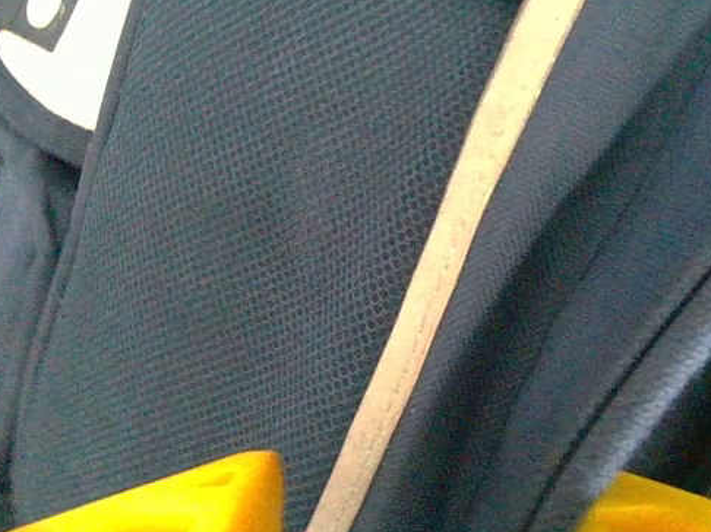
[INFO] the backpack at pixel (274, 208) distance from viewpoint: 123 millimetres
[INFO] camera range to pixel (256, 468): 83 millimetres
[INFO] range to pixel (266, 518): 82 millimetres
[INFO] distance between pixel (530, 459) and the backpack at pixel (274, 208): 76 millimetres
